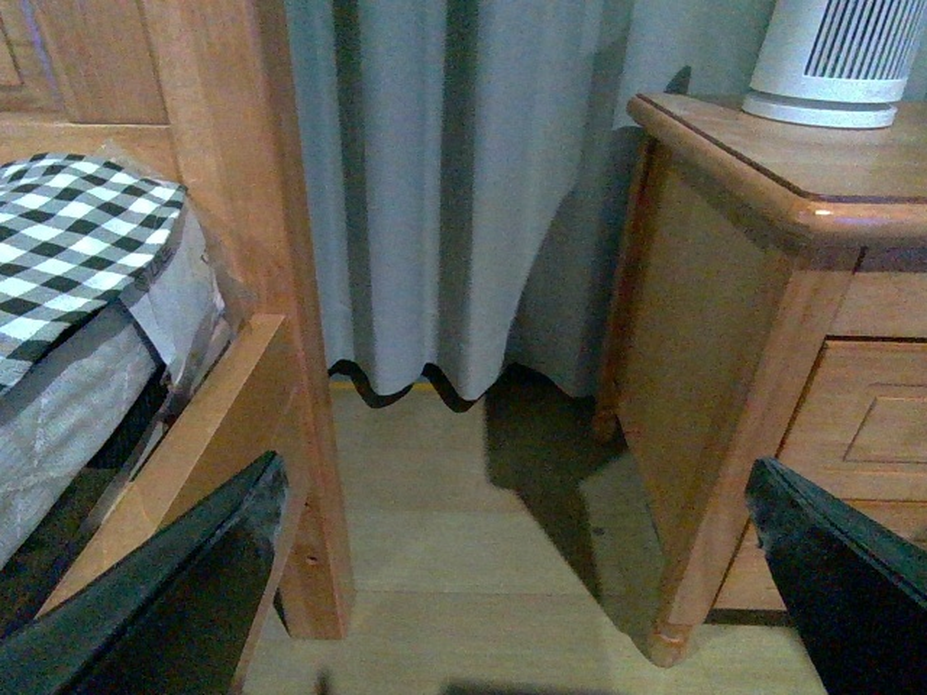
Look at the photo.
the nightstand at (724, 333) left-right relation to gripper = right
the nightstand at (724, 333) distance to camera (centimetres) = 44.2
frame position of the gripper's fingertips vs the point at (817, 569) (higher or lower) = higher
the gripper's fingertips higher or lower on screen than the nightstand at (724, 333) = lower
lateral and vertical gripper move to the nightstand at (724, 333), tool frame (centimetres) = right 19.3, down 13.7
